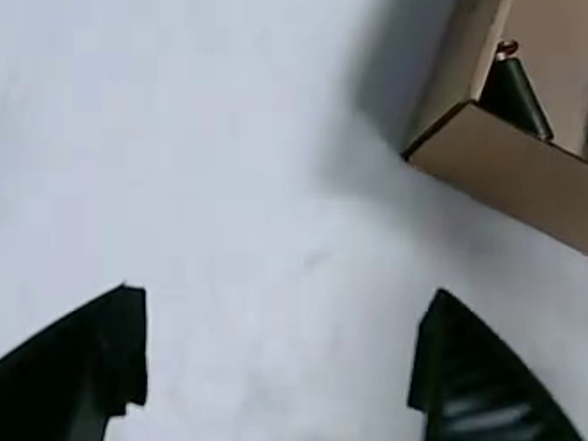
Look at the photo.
Compute the norm of the vector from the spot at pixel <164, 50> to the spot at pixel <201, 125>. Answer in cm.

3.4

If you stretched a string from the spot at pixel <176, 230> straight to the spot at pixel <238, 189>, how long would it be, in cm?

2.8

Estimate depth: the spot at pixel <123, 198>. Answer in cm.

27.6

What is the distance between the camera and the spot at pixel <201, 125>, in cm?

29.5

Depth of the spot at pixel <462, 262> from the viewer, in cm?

30.7

How far into the scene is the spot at pixel <238, 189>, counting from the camera, in cm?

29.0

